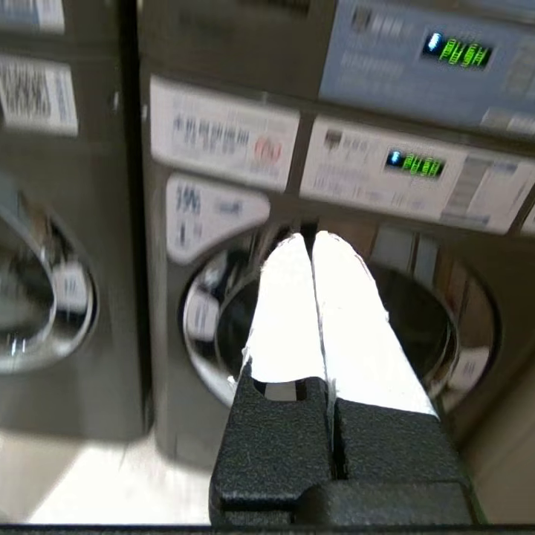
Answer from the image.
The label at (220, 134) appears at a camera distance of 62 cm.
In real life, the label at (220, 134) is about 19 cm long.
